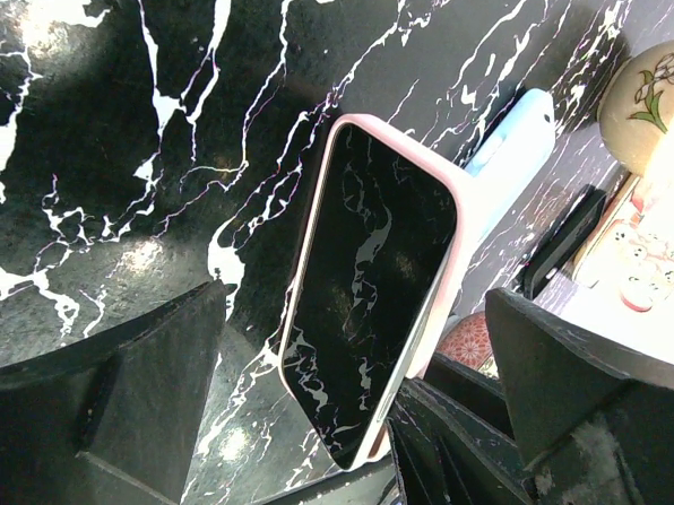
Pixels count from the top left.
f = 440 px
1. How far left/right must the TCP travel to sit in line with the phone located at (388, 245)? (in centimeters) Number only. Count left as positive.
-1
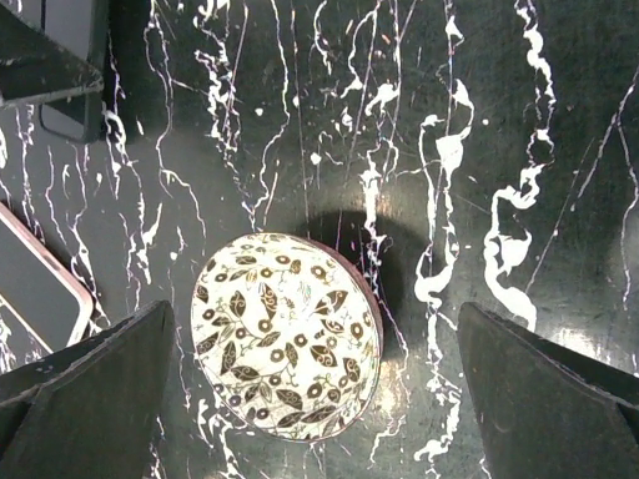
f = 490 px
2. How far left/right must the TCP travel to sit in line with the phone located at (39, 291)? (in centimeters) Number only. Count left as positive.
+24
